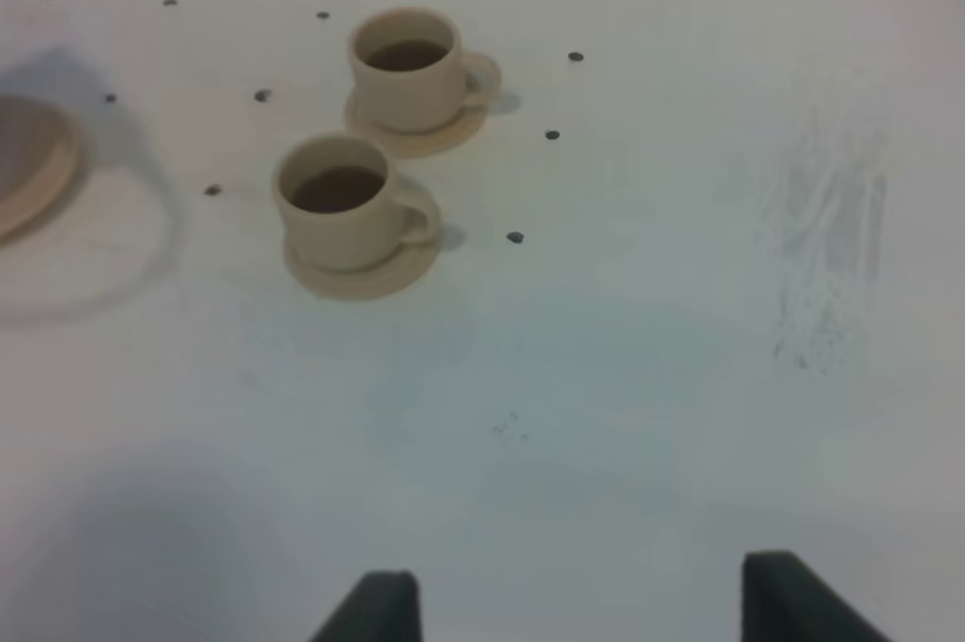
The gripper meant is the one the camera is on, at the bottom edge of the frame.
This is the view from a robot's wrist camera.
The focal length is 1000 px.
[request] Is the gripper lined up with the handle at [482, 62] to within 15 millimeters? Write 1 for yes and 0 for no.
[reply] 0
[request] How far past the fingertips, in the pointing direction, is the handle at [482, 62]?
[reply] around 443 millimeters
